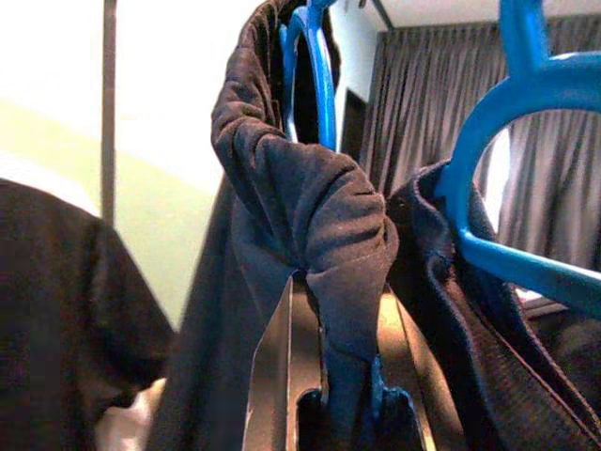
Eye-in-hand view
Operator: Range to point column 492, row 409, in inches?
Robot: About 2.9 inches.
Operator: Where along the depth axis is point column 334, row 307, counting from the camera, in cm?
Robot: About 7.4 centimetres.
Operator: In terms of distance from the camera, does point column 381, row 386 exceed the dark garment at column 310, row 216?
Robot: No.
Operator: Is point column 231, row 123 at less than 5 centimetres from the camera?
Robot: No.
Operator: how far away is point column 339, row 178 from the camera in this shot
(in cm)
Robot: About 9.2 centimetres.
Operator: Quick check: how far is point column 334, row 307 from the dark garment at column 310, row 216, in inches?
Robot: About 1.0 inches.
